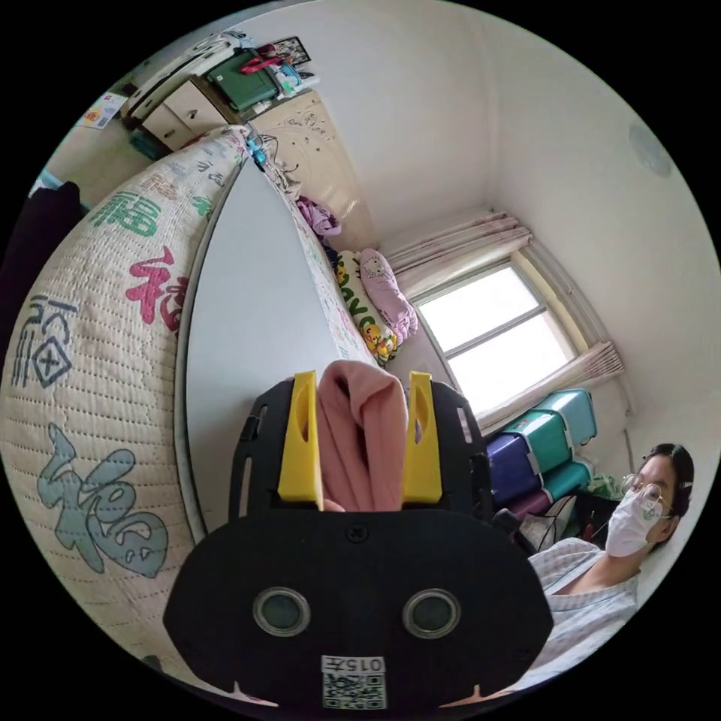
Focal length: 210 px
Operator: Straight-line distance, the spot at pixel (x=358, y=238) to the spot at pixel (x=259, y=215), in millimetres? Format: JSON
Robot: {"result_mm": 2065}
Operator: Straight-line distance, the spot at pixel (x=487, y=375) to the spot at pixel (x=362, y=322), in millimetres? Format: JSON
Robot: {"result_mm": 1527}
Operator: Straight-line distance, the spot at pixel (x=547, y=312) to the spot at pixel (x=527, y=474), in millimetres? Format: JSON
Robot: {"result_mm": 2044}
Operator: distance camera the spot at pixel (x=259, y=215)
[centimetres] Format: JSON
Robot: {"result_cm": 50.3}
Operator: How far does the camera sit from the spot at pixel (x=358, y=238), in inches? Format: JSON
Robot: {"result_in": 88.4}
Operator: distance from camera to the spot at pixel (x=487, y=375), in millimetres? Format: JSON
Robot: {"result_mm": 2090}
